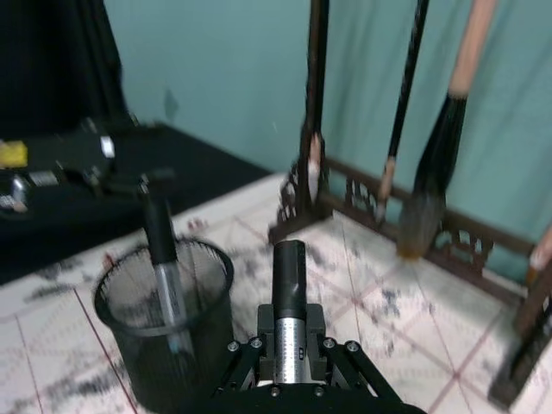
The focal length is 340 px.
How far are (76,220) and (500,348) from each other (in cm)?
42.4

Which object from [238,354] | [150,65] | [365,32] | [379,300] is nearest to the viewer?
[238,354]

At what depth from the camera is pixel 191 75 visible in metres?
0.65

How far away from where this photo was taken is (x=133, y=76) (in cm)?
82.6

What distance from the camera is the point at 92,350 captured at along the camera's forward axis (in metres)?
0.25

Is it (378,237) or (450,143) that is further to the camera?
(378,237)

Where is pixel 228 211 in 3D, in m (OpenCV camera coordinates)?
(-0.052, 0.005, 0.386)

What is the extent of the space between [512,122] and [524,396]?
22.8 cm

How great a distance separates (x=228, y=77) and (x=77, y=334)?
44.9 cm

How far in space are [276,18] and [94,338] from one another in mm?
427

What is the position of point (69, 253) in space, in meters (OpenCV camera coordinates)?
(-0.206, 0.046, 0.340)

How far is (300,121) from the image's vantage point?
1.633 ft

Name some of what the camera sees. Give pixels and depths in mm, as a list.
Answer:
- marker (289, 289): 164 mm

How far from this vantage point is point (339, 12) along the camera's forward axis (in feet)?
1.27

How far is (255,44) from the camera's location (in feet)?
1.63

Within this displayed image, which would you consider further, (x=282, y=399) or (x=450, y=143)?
(x=450, y=143)

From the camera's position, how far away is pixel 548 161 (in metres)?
0.30

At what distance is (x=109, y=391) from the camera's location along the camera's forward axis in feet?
0.76
